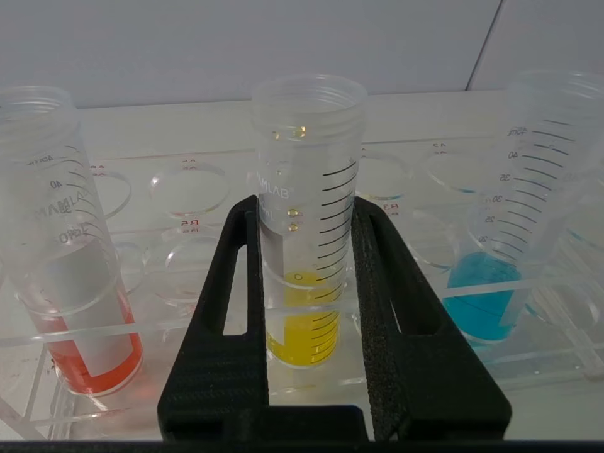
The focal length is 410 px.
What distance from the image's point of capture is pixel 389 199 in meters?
0.28

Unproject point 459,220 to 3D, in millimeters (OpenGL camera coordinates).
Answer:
(100, 4, -268)

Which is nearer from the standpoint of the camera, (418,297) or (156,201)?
(418,297)

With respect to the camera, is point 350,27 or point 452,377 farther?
point 350,27

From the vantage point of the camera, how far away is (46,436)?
0.518 ft

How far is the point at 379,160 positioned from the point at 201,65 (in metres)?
0.16

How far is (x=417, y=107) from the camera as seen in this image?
366mm

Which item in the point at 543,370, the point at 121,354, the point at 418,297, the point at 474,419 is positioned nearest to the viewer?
the point at 474,419

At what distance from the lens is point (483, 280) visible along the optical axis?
0.18 metres

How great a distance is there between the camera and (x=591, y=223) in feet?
0.92

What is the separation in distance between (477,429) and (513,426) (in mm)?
146

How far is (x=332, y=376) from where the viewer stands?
187mm

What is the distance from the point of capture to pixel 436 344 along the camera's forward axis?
7.7cm

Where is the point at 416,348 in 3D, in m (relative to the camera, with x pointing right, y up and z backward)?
(0.021, -0.022, -0.076)

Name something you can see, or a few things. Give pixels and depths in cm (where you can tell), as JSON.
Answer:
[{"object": "blue test tube", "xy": [509, 251]}, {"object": "yellow test tube", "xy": [307, 208], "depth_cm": 11.3}, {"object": "red-liquid tube", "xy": [61, 263]}, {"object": "clear rack", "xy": [584, 327]}]

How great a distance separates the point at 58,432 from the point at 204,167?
7.21 inches

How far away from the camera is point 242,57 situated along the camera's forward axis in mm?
322

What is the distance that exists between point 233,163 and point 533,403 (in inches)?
8.84
